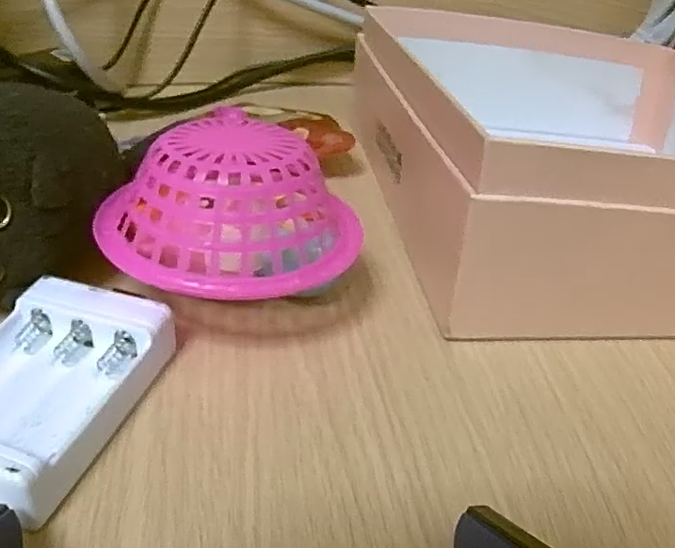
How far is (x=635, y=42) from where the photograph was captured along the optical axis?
14.43 inches

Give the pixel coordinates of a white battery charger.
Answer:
(37, 401)

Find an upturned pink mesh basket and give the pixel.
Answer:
(230, 217)

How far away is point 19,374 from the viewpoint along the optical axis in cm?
18.1

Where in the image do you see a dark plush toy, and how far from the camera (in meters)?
[4,194], 0.193 meters

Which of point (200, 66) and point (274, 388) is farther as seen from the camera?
point (200, 66)

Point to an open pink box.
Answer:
[649, 255]

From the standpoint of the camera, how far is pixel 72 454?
6.27 inches

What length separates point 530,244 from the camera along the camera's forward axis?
213mm

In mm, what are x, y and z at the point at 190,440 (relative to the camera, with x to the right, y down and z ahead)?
(-39, 44, 182)

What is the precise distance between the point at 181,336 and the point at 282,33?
22.0 centimetres

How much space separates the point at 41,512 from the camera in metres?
0.148

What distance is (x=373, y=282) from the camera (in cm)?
25.6

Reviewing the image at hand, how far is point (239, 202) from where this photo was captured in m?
0.199

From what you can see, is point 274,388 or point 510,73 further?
point 510,73

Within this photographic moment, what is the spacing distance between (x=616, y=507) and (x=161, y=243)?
0.149 m

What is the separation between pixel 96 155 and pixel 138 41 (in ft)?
0.584

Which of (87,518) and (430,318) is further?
(430,318)

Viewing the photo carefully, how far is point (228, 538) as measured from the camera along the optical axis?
158 mm

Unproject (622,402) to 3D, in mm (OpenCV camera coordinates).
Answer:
(93, 39, 213)

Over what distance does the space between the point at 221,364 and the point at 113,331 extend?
0.036m
